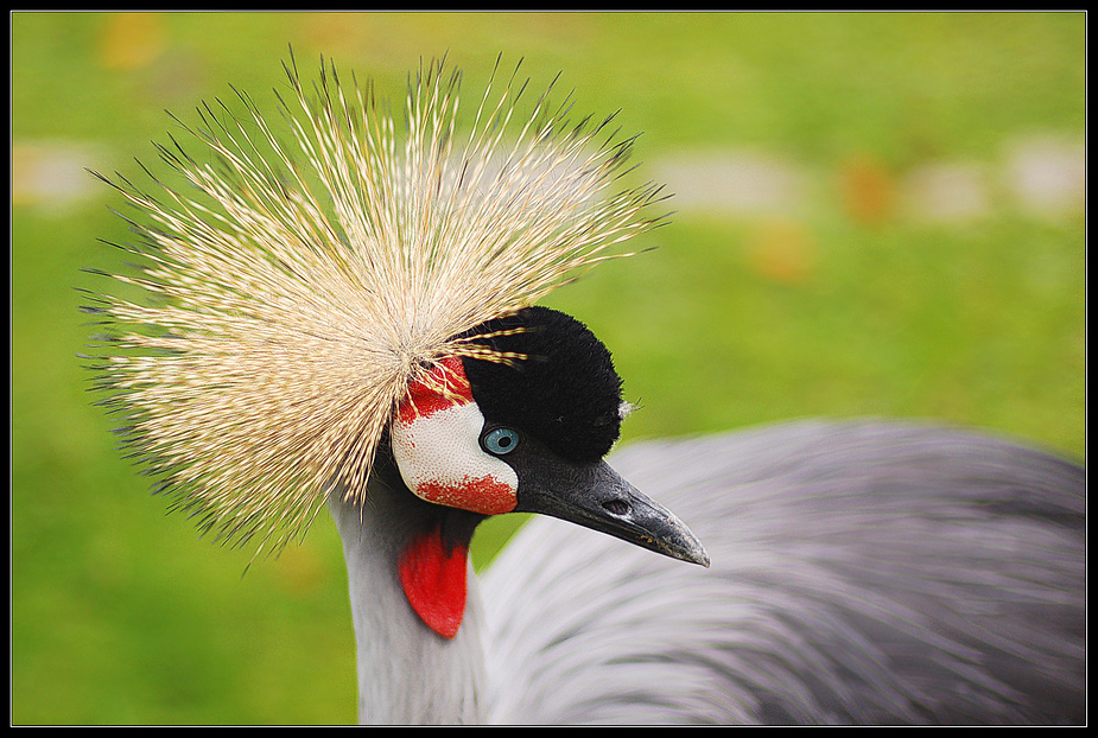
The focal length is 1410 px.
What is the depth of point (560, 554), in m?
0.607
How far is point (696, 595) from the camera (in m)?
0.568
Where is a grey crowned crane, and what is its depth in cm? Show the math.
Location: (521, 412)
Edge pixels: (115, 184), (1084, 718)
Size in pixels = sqrt((1084 - 115)^2 + (718 - 184)^2) = 1106 px
Actual size ≈ 37.0 cm
Distance from the camera = focal length * actual size / size in pixels = 1410 * 37.0 / 1106 = 47.2 cm
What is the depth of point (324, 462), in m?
0.443
